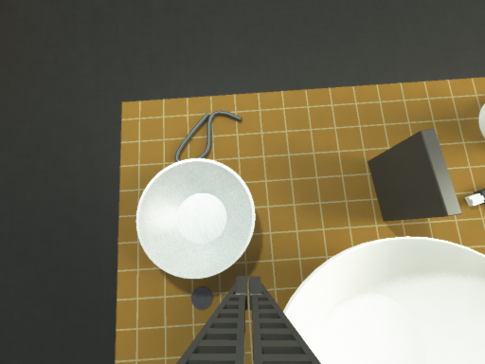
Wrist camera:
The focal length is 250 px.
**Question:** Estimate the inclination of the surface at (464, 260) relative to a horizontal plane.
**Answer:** approximately 73 deg

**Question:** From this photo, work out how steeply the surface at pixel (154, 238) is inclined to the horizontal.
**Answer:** approximately 53 deg

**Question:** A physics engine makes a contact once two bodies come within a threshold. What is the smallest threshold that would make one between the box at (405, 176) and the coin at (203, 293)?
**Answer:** approximately 23.0 cm

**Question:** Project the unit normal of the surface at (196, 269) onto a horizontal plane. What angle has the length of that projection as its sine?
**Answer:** approximately 56 deg

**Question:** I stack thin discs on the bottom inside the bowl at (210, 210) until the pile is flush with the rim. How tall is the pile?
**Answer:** approximately 4.0 cm

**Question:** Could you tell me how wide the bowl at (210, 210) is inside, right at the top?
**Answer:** approximately 12.5 cm

